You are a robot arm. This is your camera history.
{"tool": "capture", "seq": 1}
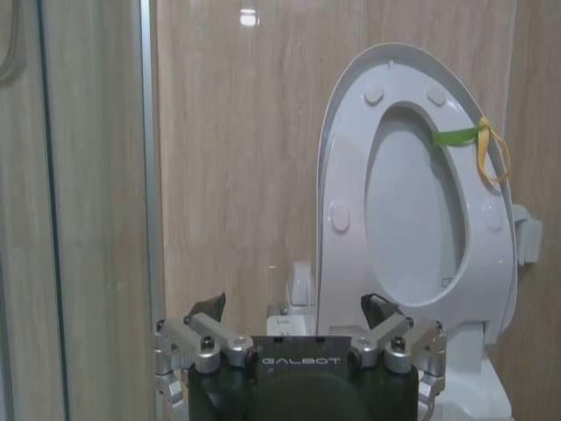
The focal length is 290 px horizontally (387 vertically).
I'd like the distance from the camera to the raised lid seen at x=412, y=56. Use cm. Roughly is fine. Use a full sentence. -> The distance from the camera to the raised lid seen at x=412, y=56 is 59 centimetres.
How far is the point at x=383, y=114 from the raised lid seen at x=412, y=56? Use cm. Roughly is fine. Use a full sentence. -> The distance separating the point at x=383, y=114 and the raised lid seen at x=412, y=56 is roughly 13 centimetres.
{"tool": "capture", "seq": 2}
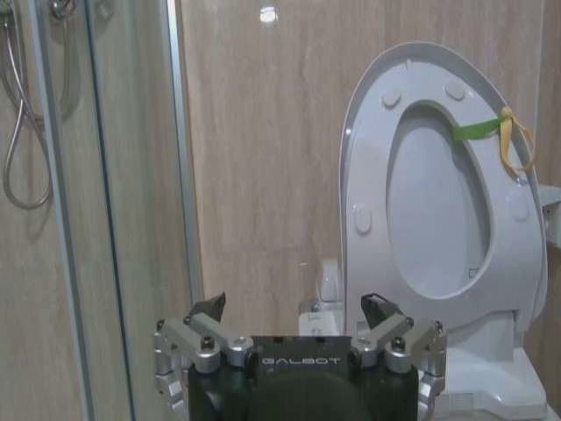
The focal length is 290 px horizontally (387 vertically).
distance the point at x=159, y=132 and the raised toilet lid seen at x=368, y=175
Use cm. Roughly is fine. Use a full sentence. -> The estimated distance from the raised toilet lid seen at x=368, y=175 to the point at x=159, y=132 is 57 centimetres.
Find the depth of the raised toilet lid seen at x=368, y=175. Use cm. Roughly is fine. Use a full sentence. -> The camera is separated from the raised toilet lid seen at x=368, y=175 by 56 centimetres.
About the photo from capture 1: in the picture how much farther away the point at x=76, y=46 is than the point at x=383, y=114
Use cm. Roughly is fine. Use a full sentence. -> The distance from the camera to the point at x=76, y=46 minus the distance to the point at x=383, y=114 comes out to 10 centimetres.
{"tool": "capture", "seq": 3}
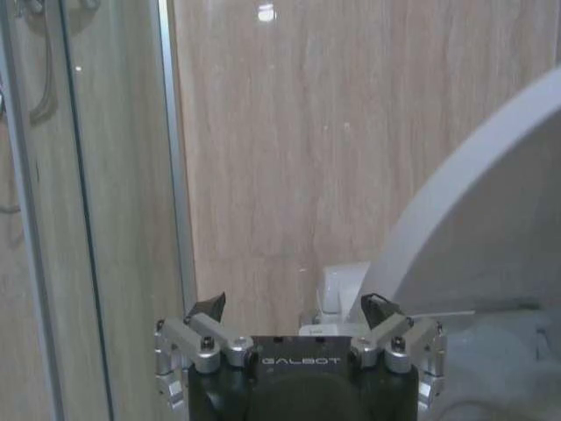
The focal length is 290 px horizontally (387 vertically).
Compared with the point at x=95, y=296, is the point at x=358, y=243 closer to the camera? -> No.
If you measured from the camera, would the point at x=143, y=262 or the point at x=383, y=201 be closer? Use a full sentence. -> Of the point at x=143, y=262 and the point at x=383, y=201, nearest the camera position is the point at x=143, y=262.
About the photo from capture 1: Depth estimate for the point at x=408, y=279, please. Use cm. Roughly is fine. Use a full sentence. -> The estimated depth of the point at x=408, y=279 from the camera is 59 centimetres.
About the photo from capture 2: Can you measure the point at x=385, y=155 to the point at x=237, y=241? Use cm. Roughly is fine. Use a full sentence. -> A straight line from the point at x=385, y=155 to the point at x=237, y=241 would be 50 centimetres long.
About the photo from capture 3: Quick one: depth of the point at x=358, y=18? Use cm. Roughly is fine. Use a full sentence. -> The z-distance from the camera to the point at x=358, y=18 is 77 centimetres.
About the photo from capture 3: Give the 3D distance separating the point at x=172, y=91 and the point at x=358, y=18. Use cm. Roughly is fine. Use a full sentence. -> The distance of the point at x=172, y=91 from the point at x=358, y=18 is about 53 centimetres.
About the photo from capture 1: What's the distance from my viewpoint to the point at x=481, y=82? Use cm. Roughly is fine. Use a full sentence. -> In camera coordinates, the point at x=481, y=82 has a depth of 86 centimetres.
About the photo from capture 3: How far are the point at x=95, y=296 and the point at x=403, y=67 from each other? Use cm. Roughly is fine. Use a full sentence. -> The Euclidean distance from the point at x=95, y=296 to the point at x=403, y=67 measures 83 centimetres.
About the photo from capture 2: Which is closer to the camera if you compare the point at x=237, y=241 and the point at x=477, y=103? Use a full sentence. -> Checking the point at x=237, y=241 against the point at x=477, y=103, the one with less depth is the point at x=477, y=103.
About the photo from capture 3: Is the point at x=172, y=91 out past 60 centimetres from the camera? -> Yes.
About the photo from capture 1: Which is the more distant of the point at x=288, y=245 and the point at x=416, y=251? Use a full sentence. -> Depth comparison of the point at x=288, y=245 and the point at x=416, y=251: the farther is the point at x=288, y=245.
